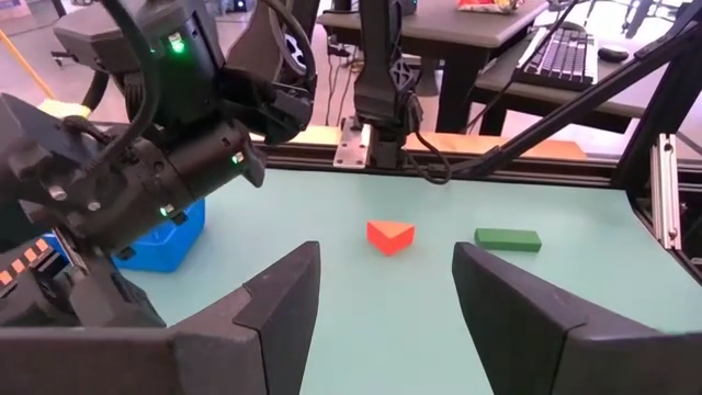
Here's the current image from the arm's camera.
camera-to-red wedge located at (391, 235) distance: 16.6 inches.
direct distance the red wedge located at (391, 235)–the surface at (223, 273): 7.9 inches.
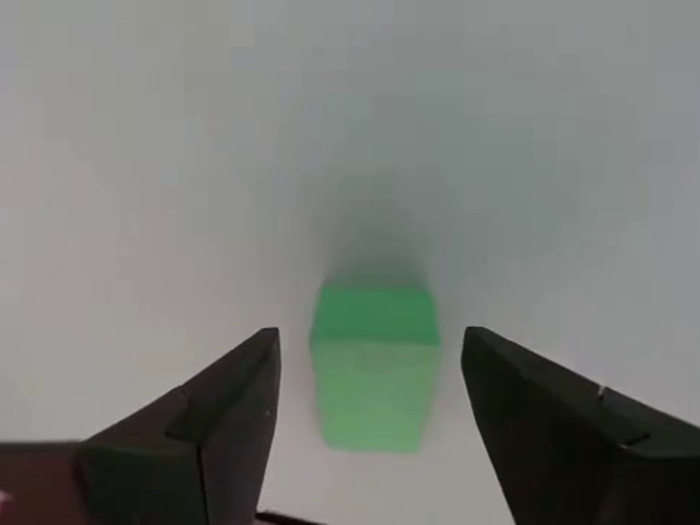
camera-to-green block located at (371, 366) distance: 4.8 inches.
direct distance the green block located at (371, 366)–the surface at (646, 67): 3.6 inches.
